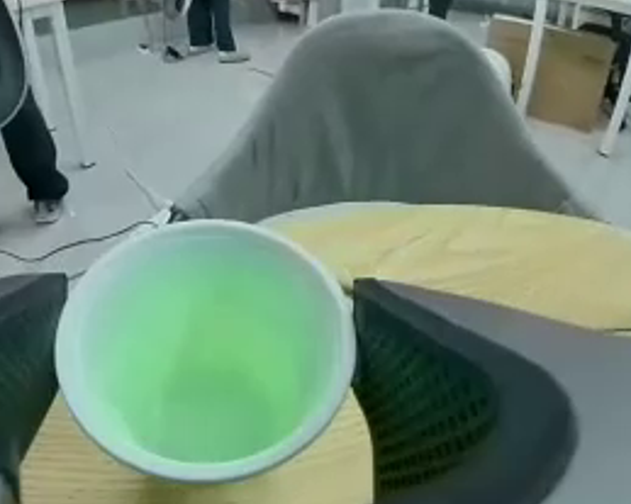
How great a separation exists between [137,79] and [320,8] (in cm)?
188.1

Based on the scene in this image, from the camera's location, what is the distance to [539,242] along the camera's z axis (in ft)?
0.819

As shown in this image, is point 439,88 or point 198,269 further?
point 439,88

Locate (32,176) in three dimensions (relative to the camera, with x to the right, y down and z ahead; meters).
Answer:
(-0.937, -0.185, 0.995)

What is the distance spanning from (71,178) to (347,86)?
1.389m

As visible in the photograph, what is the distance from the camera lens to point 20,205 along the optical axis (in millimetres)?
1180

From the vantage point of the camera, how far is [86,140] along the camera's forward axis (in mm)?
1297

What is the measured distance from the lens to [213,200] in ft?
1.344

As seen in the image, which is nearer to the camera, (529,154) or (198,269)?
(198,269)

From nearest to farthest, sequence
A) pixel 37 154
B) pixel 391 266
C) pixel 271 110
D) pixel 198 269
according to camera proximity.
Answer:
pixel 198 269
pixel 391 266
pixel 271 110
pixel 37 154

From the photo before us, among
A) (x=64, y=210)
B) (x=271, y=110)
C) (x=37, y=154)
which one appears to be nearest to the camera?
(x=271, y=110)

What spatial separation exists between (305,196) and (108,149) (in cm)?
141.3

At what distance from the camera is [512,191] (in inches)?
18.88

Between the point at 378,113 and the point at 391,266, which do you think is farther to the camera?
the point at 378,113

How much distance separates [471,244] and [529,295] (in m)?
0.048

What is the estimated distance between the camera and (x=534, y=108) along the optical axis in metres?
1.966

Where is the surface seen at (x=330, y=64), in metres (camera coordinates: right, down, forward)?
(0.029, -0.238, 0.443)

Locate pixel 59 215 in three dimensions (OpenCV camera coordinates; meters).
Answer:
(-0.925, -0.071, 1.165)

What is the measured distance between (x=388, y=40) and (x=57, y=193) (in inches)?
47.79

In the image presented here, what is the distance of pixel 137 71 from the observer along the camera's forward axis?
2216 millimetres

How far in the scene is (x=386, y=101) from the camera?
18.87 inches

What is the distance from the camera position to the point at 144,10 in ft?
8.848

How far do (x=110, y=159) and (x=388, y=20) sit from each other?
147.2 centimetres
